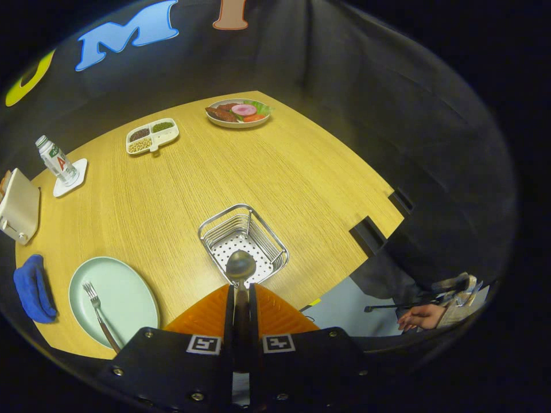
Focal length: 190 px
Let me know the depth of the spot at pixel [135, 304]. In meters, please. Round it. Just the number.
0.18

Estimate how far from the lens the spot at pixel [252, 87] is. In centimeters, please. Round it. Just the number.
67

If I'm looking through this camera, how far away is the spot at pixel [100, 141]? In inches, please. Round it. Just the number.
15

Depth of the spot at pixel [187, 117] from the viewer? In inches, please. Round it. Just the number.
20

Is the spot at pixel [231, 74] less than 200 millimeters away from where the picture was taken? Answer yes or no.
No

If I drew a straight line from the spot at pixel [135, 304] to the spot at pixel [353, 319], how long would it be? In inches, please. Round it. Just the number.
53

